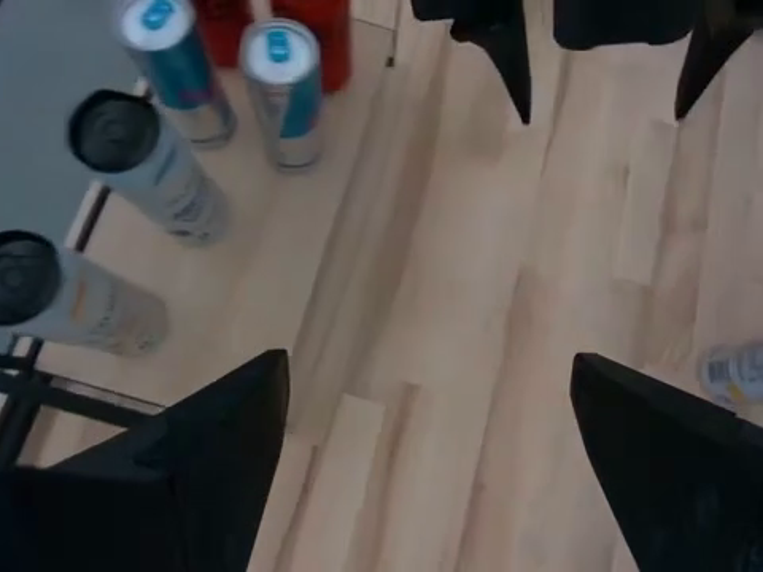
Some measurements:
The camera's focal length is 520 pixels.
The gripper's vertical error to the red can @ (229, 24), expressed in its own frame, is 12.0 cm up.
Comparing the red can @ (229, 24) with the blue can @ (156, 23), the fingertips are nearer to the blue can.
